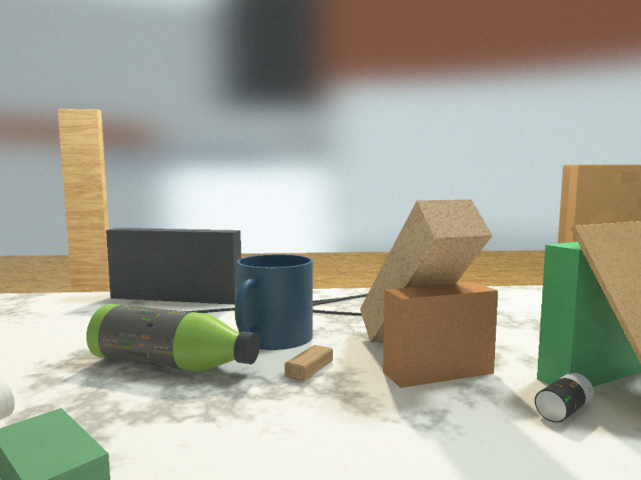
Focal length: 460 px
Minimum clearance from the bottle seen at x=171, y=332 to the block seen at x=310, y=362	29 mm
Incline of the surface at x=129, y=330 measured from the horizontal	61 degrees
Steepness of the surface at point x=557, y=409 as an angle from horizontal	90 degrees
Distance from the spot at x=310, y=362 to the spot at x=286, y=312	83 mm
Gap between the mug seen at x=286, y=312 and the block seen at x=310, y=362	36 mm
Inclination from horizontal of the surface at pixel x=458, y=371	90 degrees
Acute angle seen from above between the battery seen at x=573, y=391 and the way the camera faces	51 degrees
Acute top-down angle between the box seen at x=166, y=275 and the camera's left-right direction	10 degrees
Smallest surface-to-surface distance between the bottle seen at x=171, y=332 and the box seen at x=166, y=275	189 mm
